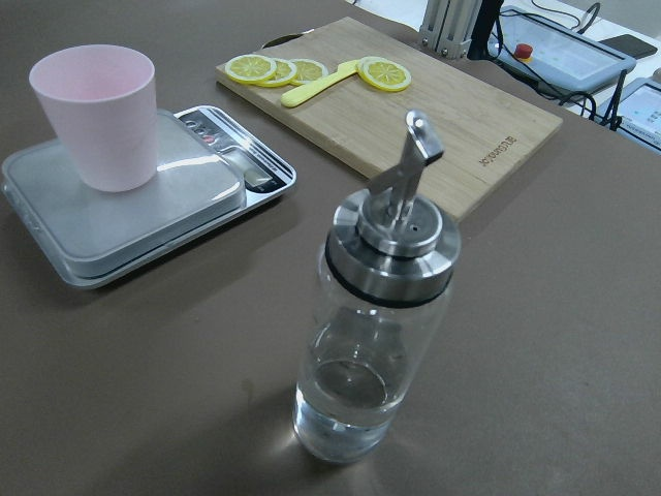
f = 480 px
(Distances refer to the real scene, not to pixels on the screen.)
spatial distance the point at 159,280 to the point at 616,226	41 centimetres.
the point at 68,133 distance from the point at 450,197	31 centimetres.
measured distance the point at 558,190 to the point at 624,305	14 centimetres.
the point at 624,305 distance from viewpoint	39 centimetres.
